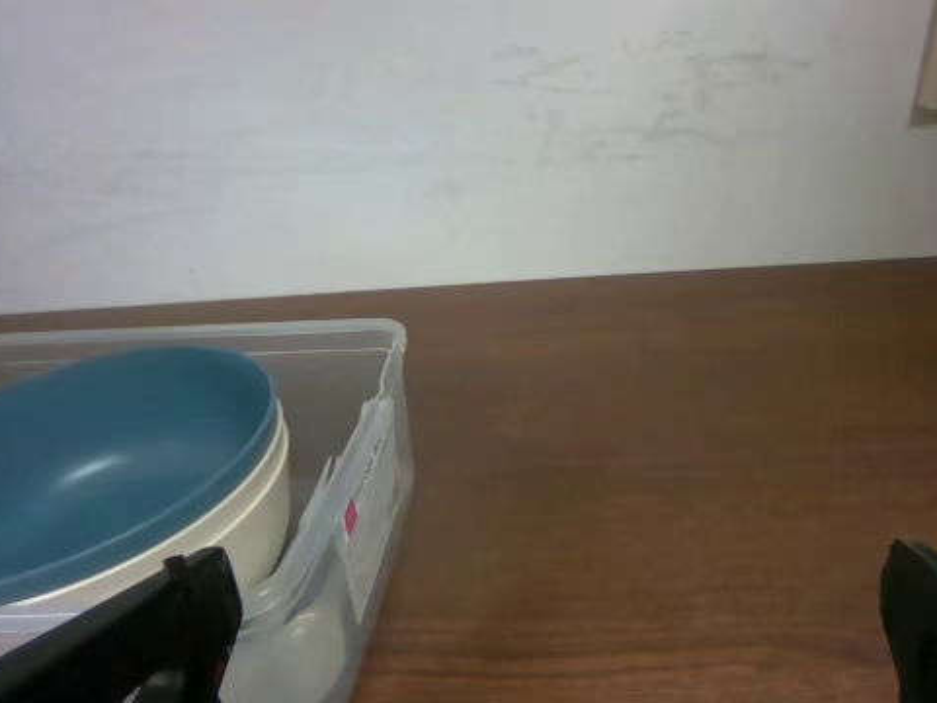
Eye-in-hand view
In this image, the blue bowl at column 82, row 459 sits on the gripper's left.
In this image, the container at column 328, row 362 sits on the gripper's left.
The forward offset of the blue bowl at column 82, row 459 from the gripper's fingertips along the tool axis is 21 cm.
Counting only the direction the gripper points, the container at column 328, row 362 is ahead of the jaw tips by 23 cm.
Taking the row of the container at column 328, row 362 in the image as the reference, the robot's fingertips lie below it.
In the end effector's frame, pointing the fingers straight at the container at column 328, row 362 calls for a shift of 12 cm to the left and 8 cm down.
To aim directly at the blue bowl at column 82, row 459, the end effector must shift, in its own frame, down.
